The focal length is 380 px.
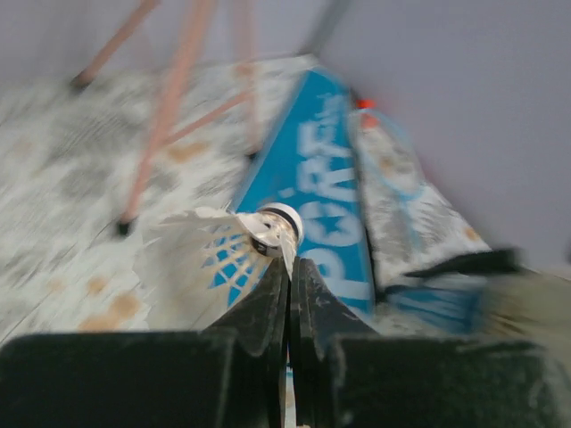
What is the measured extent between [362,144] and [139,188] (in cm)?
52.3

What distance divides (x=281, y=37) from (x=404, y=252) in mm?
554

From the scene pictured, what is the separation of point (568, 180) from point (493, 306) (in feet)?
2.211

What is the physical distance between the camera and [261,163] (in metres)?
0.631

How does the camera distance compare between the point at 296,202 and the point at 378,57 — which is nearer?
the point at 296,202

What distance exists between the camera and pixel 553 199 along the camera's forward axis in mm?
735

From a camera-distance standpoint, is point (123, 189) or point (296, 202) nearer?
point (123, 189)

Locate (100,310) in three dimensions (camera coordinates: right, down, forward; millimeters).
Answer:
(-198, 104, 415)

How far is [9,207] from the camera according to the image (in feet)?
1.441

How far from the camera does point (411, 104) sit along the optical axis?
33.71 inches

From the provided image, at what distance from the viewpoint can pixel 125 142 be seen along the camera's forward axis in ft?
1.846

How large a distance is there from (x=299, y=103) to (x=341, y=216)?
0.911ft

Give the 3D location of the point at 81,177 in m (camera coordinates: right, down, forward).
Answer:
(-0.260, -0.046, 0.499)

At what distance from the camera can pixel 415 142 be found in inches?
34.72

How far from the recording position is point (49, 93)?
1.826ft

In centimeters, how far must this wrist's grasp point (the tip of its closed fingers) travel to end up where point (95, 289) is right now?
35.4

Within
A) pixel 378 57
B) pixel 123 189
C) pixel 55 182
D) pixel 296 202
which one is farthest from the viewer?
pixel 378 57

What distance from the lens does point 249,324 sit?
0.084m

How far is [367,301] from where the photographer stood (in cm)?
55.1

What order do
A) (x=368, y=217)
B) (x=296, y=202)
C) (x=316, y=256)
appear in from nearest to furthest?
(x=316, y=256) < (x=296, y=202) < (x=368, y=217)

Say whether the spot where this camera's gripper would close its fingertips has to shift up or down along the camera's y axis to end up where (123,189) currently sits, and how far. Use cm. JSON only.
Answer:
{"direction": "up", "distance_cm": 5.3}

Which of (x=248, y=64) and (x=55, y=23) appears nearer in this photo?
(x=55, y=23)

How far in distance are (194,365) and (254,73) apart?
0.844 metres

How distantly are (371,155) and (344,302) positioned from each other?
386mm

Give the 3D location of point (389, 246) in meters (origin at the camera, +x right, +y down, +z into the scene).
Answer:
(0.186, 0.058, 0.677)

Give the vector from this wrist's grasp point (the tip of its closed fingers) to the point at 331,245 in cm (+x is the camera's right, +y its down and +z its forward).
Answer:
(6.8, 2.9, 44.7)

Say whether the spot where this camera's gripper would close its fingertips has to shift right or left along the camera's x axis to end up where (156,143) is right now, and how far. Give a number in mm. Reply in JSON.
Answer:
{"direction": "left", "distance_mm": 146}
